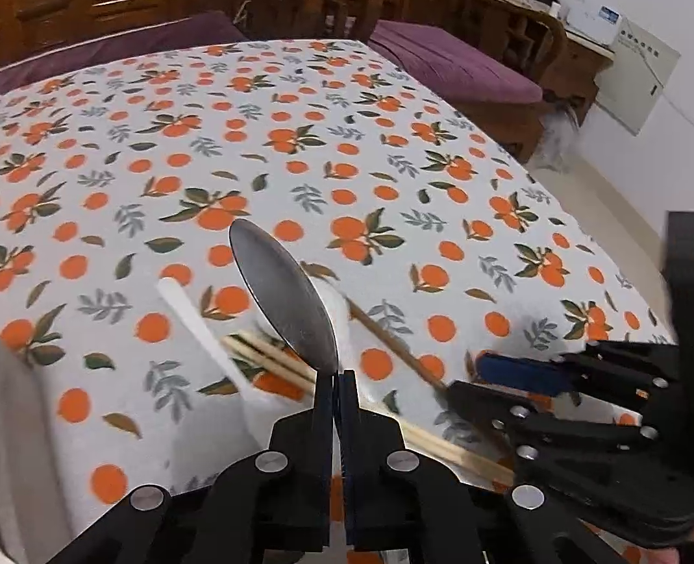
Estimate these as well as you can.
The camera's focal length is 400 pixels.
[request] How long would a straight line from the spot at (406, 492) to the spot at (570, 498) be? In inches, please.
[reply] 3.4 inches
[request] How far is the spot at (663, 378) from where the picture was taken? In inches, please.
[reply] 5.9 inches
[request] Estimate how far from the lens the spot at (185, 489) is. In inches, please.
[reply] 6.5 inches
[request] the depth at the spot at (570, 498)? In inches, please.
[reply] 4.5 inches
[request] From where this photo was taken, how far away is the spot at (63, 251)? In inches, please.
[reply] 9.2 inches
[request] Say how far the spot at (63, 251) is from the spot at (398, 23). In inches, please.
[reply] 52.2 inches
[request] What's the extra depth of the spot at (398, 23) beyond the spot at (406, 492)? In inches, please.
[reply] 42.7 inches
